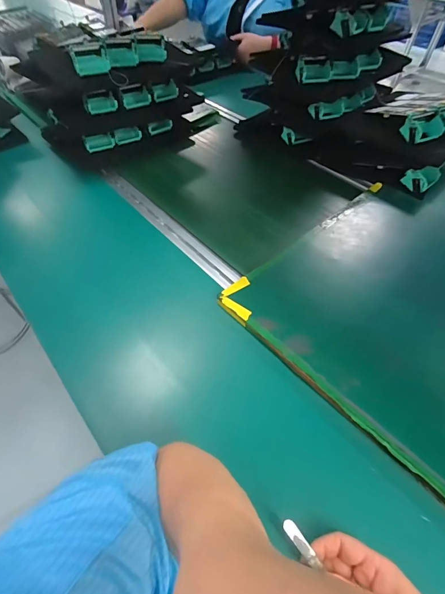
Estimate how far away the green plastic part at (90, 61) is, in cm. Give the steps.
Opposite edges: (72, 62), (109, 63)
Actual size ~ 7.8 cm
Size in the image = sqrt((109 - 72)**2 + (63 - 62)**2) = 37 px
Focal length ~ 320 px
Distance = focal length * actual size / size in the image = 320 * 7.8 / 37 = 67.5 cm
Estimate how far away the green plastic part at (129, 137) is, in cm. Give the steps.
Opposite edges: (113, 138), (141, 132)
Actual size ~ 7.3 cm
Size in the image = sqrt((141 - 113)**2 + (138 - 132)**2) = 29 px
Distance = focal length * actual size / size in the image = 320 * 7.3 / 29 = 80.6 cm
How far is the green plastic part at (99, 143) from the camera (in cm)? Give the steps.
Opposite edges: (84, 146), (114, 140)
Actual size ~ 7.9 cm
Size in the image = sqrt((114 - 84)**2 + (146 - 140)**2) = 31 px
Distance = focal length * actual size / size in the image = 320 * 7.9 / 31 = 81.5 cm
